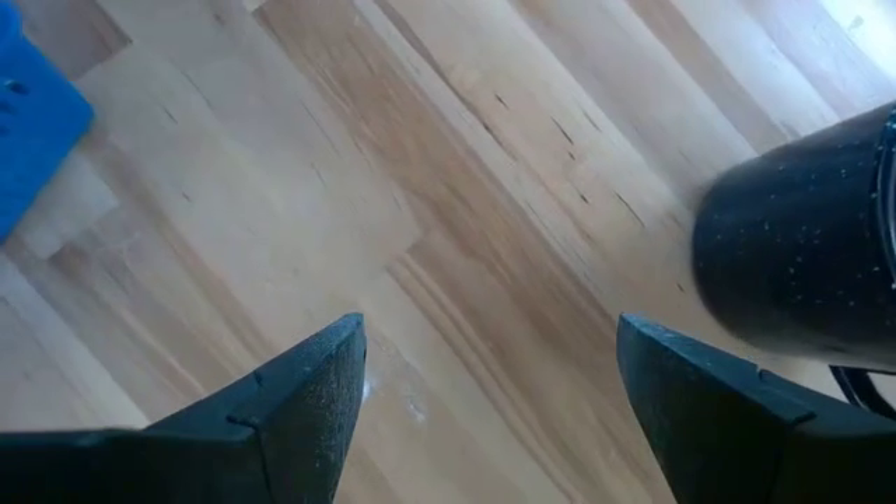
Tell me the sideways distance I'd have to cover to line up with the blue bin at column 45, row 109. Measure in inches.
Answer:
Left: 6 inches
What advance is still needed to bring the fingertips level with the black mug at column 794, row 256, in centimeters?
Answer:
4 centimeters
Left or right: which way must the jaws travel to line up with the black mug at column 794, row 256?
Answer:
Right
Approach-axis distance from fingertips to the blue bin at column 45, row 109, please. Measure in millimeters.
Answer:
70 millimeters
